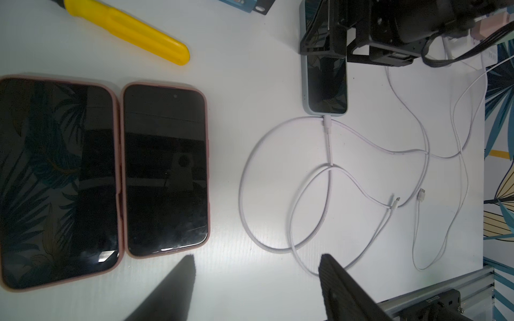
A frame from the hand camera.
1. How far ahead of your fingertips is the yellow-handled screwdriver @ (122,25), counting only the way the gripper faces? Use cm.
Roughly 12.2 centimetres ahead of the tips.
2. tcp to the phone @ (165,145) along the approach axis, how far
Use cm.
Roughly 9.6 centimetres.
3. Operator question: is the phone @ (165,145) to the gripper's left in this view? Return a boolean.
True
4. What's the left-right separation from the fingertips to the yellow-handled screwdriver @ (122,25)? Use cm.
It's 11.4 centimetres to the left.
